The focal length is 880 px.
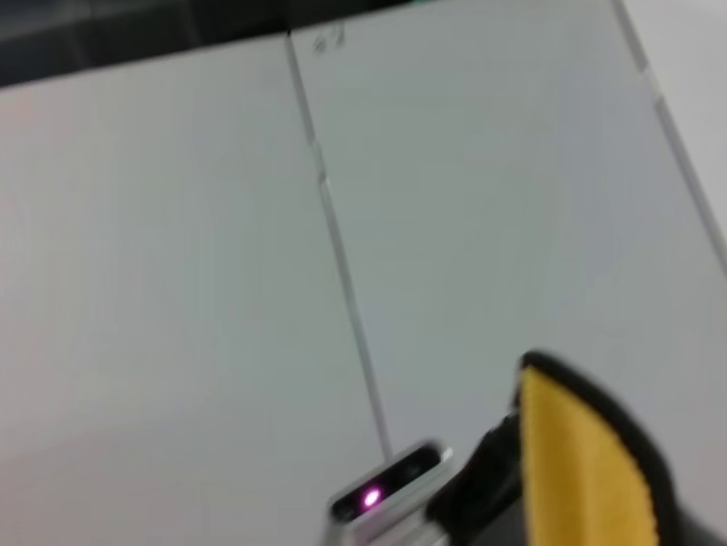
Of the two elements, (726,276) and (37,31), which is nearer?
(726,276)

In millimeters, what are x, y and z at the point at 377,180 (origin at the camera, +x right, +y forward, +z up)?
(15, 977, 102)

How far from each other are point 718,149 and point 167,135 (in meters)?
0.604

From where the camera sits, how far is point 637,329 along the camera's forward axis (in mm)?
879

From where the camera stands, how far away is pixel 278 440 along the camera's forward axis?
2.827ft

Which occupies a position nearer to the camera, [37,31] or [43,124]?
[43,124]

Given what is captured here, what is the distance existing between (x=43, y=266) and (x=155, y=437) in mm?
235

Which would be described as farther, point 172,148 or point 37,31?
point 37,31

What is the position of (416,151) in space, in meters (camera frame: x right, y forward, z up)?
(0.060, 0.989, 0.136)

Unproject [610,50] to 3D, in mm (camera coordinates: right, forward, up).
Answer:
(286, 1033, 257)

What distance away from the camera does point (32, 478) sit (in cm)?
86.0

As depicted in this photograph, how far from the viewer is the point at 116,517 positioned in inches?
33.12

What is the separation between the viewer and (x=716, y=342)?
87.0 cm

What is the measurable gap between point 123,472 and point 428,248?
380mm

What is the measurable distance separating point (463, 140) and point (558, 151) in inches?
4.13

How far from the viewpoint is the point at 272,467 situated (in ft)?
2.792

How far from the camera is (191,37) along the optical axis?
2.042m

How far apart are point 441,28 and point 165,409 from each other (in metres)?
0.544

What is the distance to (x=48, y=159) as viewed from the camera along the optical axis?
1.016m

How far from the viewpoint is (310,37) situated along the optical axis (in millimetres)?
1066

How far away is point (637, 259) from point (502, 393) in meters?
0.205
